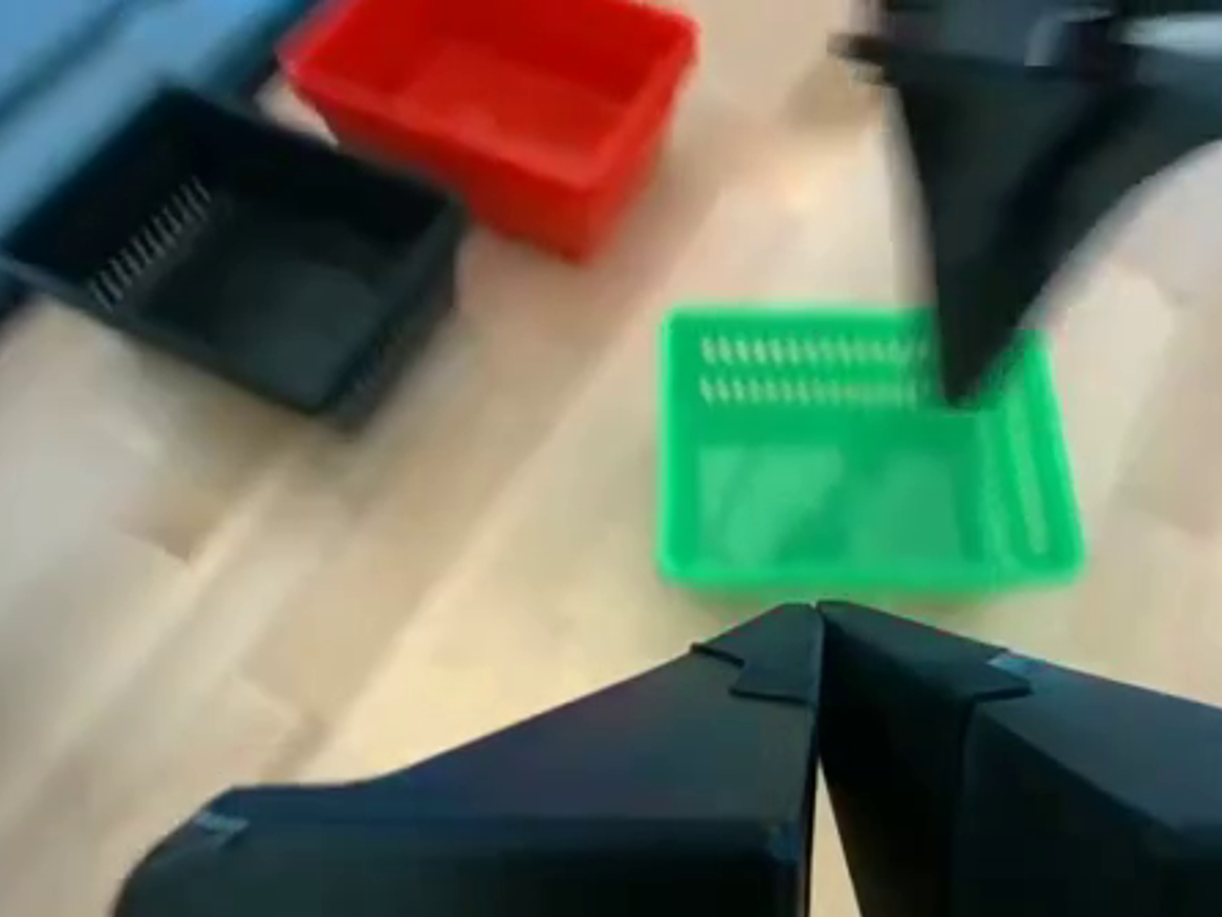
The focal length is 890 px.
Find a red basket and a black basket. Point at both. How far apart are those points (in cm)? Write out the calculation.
Red basket: pixel (512, 94), depth ≈ 44.5 cm
Black basket: pixel (237, 242), depth ≈ 39.8 cm
Difference across the image ≈ 14.3 cm
Depth difference = 44.5 - 39.8 = 4.7 cm
Distance = √(difference across the image² + depth difference²) = √(14.3² + 4.7²) = 15.1 cm
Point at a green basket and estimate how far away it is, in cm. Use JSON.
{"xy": [847, 484], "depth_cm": 36.9}
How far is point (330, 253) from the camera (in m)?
0.40
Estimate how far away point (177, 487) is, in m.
0.35
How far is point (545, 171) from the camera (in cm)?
36.4
